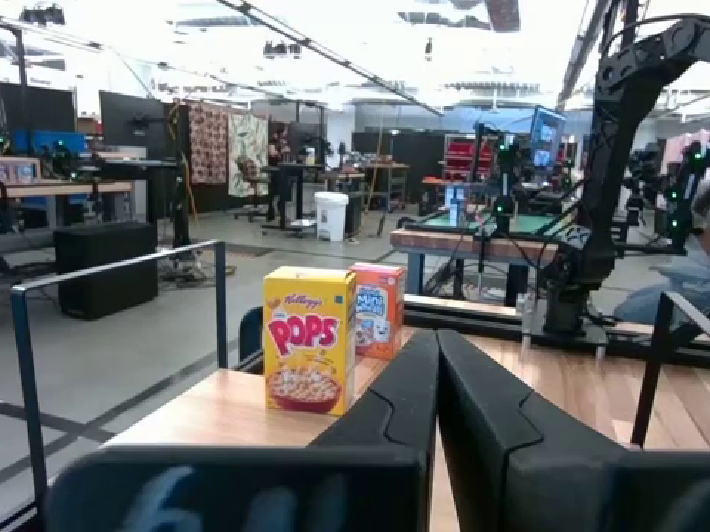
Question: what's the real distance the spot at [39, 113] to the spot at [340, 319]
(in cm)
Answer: roughly 435.8 centimetres

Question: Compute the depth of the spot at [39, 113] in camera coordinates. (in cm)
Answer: roughly 384.2 centimetres

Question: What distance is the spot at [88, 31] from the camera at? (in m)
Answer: roughly 4.657 metres

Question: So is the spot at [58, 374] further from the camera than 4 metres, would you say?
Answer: no

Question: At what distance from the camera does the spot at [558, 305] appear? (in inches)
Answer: roughly 28.1 inches

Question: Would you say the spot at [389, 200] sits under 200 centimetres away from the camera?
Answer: no

